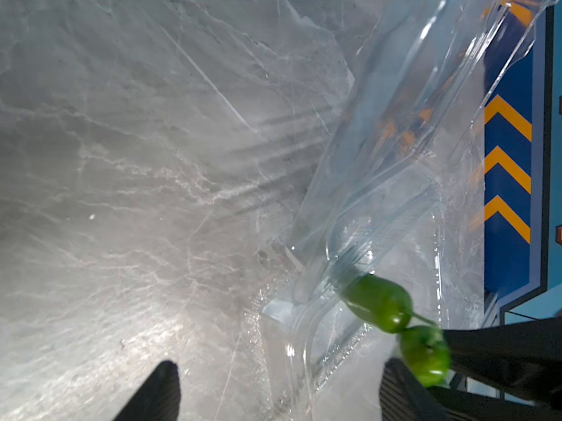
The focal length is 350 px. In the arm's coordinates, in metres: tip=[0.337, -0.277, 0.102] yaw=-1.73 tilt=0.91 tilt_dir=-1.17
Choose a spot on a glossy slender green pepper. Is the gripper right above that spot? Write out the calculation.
Glossy slender green pepper: at (379, 301)
Spot straight below the gripper: (140, 301)
Gap right in the image ≈ 0.103 m
Gap up in the image ≈ -0.014 m
Image right, in the arm's axes = (cos(yaw), sin(yaw)) = (cos(-1.73), sin(-1.73)) = (-0.159, -0.987)
Image up, in the arm's axes = (-sin(yaw), cos(yaw)) = (0.987, -0.159)
Move = gap right × image right + gap up × image up = 0.103 × (-0.159, -0.987) + (-0.014) × (0.987, -0.159) = (-0.030, -0.099) m
Target = tip + move = (0.337, -0.277) + (-0.030, -0.099) = (0.307, -0.376) m
Length of the move = √((-0.030)² + (-0.099)²) = 0.103 m
Lined up (within 0.02 m)? 0.103 ≥ 0.02, so no
